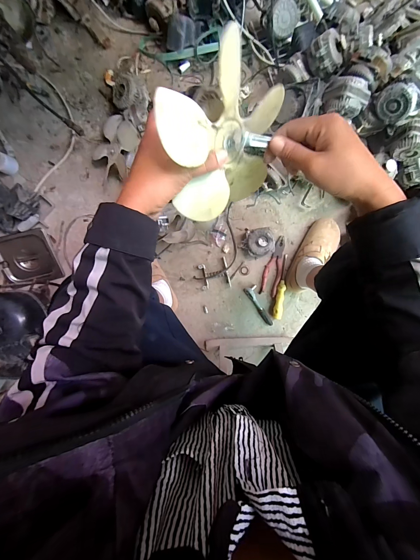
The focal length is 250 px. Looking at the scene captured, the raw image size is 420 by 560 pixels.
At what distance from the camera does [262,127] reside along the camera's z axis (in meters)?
0.320

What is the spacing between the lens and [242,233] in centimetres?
78.9

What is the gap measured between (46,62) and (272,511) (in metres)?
1.036

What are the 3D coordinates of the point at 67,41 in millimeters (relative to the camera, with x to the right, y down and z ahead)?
(-391, -654, 684)

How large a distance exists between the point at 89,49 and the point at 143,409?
93.1 cm

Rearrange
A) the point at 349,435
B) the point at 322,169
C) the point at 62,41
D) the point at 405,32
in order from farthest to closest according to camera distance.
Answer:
1. the point at 62,41
2. the point at 405,32
3. the point at 322,169
4. the point at 349,435

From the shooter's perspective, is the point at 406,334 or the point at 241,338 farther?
the point at 241,338

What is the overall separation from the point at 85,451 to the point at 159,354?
0.694 feet

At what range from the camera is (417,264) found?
256 mm

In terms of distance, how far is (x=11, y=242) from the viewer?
28.53 inches

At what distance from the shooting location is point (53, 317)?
0.891 feet

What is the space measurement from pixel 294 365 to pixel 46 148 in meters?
0.862

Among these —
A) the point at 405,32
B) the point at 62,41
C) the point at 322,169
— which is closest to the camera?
the point at 322,169

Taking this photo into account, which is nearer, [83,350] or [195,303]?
[83,350]

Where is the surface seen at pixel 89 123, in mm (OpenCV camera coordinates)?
(-347, -450, 718)

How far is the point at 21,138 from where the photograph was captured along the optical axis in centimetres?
72.0

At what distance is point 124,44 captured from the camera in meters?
0.701

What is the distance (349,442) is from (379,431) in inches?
1.08

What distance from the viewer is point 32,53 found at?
67.1cm

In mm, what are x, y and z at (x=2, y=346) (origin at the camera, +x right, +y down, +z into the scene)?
(-500, 160, 602)

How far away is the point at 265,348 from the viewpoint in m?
0.812

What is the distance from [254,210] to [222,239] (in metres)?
0.136
